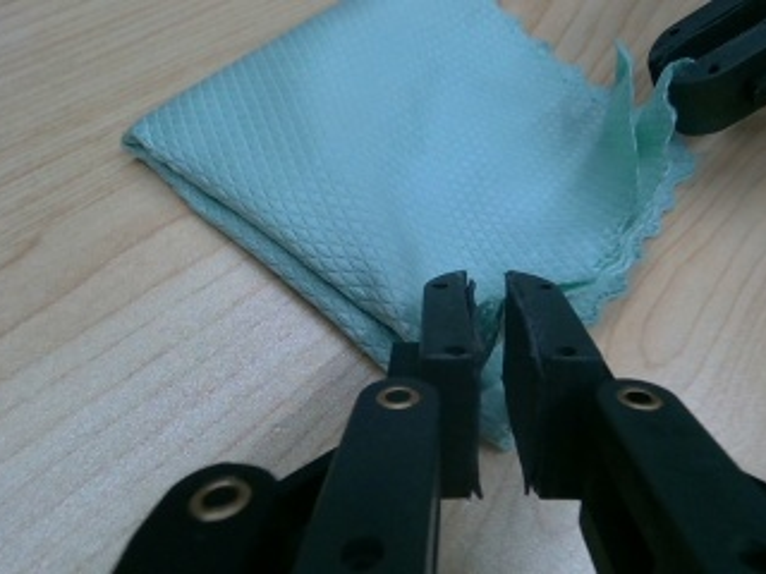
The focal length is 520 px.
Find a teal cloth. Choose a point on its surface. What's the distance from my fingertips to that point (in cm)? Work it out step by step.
Where the fingertips would meet: at (480, 321), depth ≈ 11.4 cm
Teal cloth: at (398, 151), depth ≈ 14.8 cm
Forward = object depth - fingertip depth = 14.8 - 11.4 = 3.4 cm
Right of the fingertips ≈ -2.0 cm
Down from the fingertips ≈ -4.6 cm
Total distance = sqrt(forward^2 + right^2 + down^2) = sqrt(3.4^2 + (-2.0)^2 + (-4.6)^2) = 6.1 cm
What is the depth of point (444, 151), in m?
0.15
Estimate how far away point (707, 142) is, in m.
0.18
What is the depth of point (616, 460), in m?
0.06
